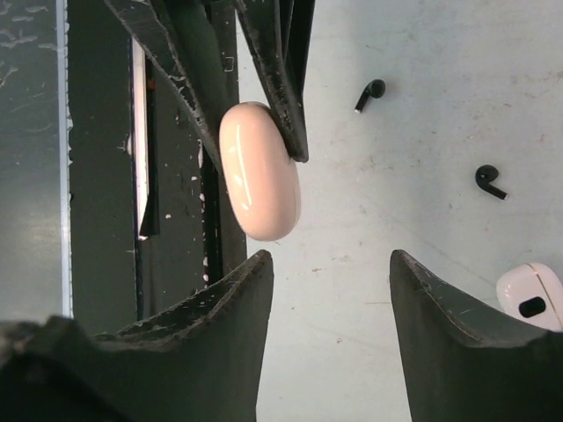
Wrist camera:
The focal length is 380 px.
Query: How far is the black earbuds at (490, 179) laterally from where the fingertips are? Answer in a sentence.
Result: It comes to 0.123 meters right.
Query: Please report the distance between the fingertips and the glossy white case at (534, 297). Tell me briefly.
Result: Roughly 0.193 meters.
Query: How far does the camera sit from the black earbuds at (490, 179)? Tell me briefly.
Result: Depth: 0.290 meters.
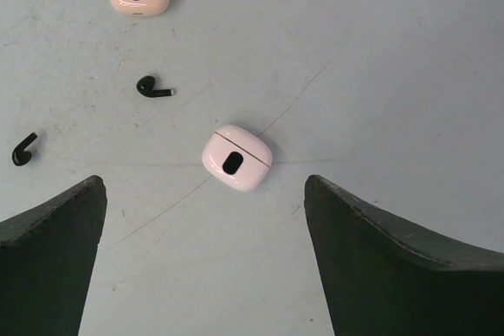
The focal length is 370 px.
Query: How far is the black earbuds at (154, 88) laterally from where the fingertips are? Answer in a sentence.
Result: It comes to 0.044 meters left.
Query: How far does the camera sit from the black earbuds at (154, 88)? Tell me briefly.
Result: Depth: 0.331 meters.
